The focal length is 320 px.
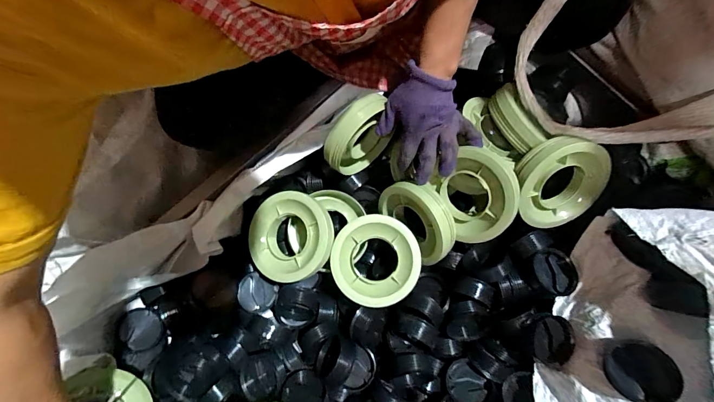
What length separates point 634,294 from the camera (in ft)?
1.380

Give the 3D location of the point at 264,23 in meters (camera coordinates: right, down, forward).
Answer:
(-0.075, -0.143, 0.256)

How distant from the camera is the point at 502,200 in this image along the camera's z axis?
412mm

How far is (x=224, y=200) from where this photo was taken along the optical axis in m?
0.458

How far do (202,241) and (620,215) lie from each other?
0.579 m

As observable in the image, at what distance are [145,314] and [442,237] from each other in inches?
19.32

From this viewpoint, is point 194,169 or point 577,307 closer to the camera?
point 577,307

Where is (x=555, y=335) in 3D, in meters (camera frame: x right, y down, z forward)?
(0.283, 0.192, 0.451)

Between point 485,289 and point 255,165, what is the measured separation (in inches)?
15.20

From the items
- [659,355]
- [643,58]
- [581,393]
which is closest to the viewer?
[659,355]

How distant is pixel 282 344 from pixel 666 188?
65.8 cm

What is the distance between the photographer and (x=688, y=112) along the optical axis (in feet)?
1.390

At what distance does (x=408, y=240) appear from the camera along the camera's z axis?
1.574 ft

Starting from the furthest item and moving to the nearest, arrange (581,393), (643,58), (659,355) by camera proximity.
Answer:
1. (643,58)
2. (581,393)
3. (659,355)

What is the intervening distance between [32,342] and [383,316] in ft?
1.339

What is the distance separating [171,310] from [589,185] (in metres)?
0.653

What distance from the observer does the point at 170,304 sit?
50.0cm

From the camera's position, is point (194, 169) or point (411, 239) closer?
point (411, 239)

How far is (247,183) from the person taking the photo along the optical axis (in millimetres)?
457

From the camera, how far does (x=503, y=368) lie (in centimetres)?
47.8

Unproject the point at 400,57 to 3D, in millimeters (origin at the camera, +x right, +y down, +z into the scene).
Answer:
(68, -225, 496)

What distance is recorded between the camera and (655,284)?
39.7cm
